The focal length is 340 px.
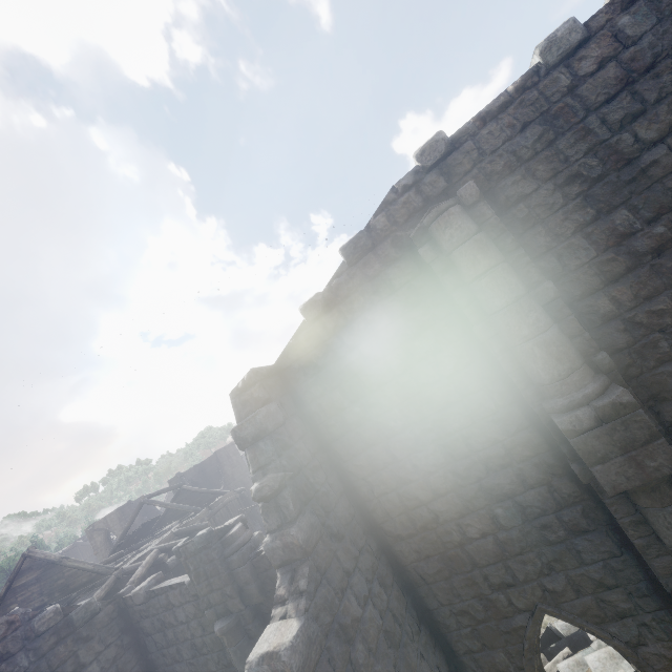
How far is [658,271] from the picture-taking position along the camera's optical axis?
503 centimetres

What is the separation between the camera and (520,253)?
17.8 feet

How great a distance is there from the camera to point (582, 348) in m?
5.21

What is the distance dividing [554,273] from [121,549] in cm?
3538

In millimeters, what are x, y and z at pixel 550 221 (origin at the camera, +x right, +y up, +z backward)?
(3512, 1881, -5496)

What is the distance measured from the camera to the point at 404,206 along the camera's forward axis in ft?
20.8

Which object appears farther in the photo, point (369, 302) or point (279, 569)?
point (369, 302)

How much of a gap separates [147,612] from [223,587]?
3.96m

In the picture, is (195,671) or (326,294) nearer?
(326,294)

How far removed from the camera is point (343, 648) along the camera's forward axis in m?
4.85

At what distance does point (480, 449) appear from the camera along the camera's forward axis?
6164 mm

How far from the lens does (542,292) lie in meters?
5.32

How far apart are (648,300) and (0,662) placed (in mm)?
15687

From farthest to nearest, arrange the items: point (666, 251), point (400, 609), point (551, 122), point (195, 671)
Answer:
point (195, 671) → point (400, 609) → point (551, 122) → point (666, 251)

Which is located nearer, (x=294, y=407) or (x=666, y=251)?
(x=666, y=251)

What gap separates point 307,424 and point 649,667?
6878 mm

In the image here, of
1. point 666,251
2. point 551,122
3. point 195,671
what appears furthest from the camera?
point 195,671

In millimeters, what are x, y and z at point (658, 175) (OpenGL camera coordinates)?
(4760, 2360, -4953)

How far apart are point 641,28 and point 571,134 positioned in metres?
1.55

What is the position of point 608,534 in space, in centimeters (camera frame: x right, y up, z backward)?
(448, -327, -553)

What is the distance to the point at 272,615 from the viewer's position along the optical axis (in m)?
5.04

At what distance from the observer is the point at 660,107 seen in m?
4.89

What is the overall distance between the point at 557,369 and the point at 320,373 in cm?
427
